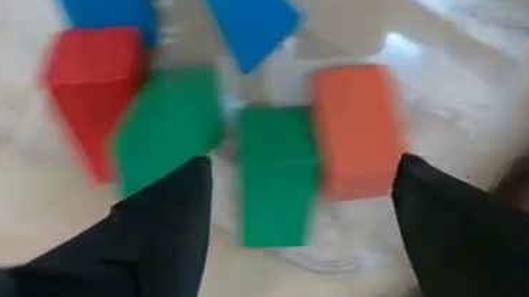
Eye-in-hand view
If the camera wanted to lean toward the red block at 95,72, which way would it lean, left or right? Left
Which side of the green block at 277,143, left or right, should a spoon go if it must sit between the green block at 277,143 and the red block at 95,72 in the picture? Left
